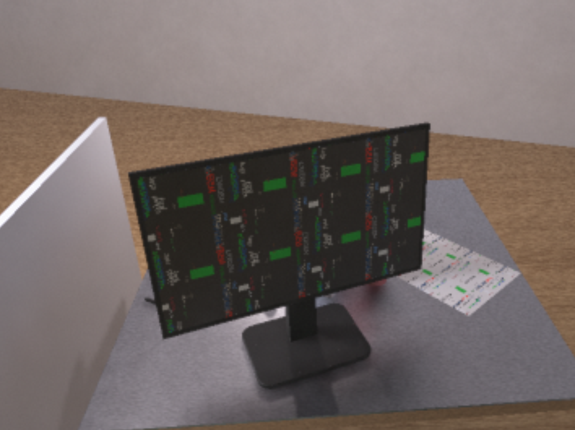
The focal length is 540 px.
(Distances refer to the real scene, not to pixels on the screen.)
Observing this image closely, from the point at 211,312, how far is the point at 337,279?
23.2 centimetres

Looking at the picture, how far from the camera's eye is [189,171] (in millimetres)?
822

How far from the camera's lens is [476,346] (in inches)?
39.94

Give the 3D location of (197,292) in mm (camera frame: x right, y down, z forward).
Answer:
(-148, 130, 925)

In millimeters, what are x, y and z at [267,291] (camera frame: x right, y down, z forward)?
(-34, 135, 969)

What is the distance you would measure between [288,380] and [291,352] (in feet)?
0.219

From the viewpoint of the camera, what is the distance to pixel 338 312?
44.05 inches

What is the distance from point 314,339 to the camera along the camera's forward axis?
105.4cm

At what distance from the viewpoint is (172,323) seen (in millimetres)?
939

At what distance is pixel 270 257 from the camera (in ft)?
3.076

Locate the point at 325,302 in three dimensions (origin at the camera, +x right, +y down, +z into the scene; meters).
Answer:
(0.083, 0.189, 1.165)

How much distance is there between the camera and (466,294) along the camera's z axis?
1.149 metres

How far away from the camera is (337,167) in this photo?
0.897 m

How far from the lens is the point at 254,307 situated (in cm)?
97.6

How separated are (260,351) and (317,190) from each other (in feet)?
1.121
